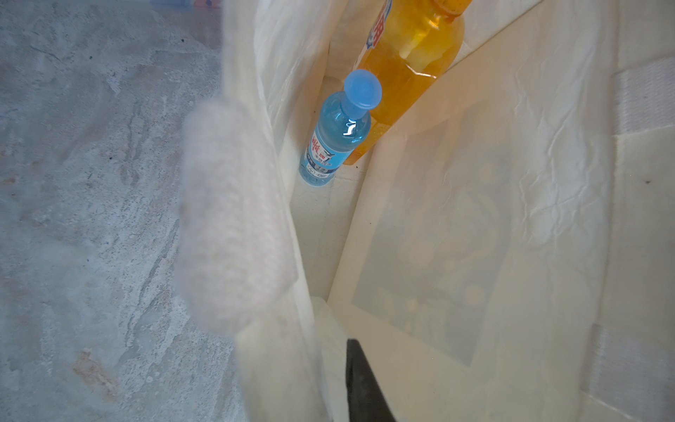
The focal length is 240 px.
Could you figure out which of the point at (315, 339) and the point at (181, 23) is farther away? the point at (181, 23)
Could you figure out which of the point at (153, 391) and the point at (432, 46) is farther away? the point at (153, 391)
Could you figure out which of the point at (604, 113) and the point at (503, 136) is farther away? the point at (503, 136)
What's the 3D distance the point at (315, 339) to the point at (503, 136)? 22.4 cm
